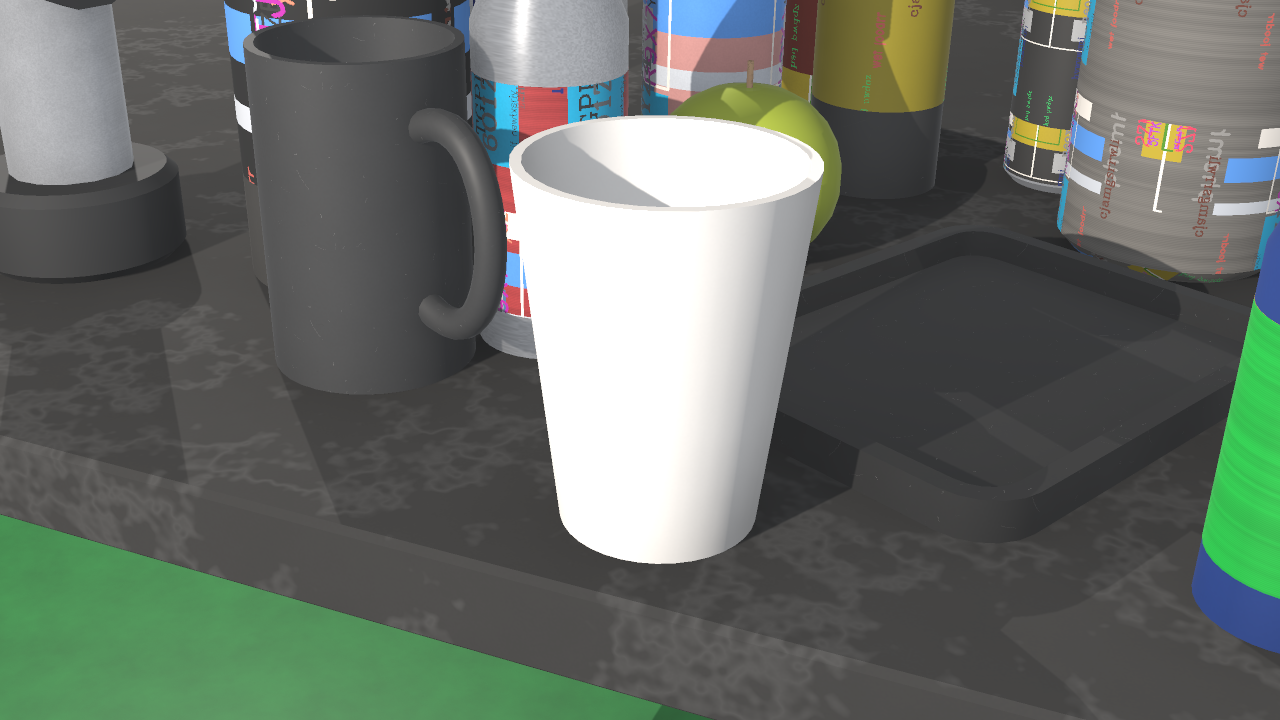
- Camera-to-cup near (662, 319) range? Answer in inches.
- Estimated at 13.2 inches.
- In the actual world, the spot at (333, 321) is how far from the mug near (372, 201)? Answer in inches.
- I'd say 1.7 inches.
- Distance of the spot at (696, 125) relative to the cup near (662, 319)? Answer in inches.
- That's roughly 3.0 inches.
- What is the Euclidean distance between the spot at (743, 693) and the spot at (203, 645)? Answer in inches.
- 46.9 inches or so.
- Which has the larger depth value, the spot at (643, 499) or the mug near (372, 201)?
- The mug near (372, 201) sits farther back.
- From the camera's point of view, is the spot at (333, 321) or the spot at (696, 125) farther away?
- The spot at (333, 321).
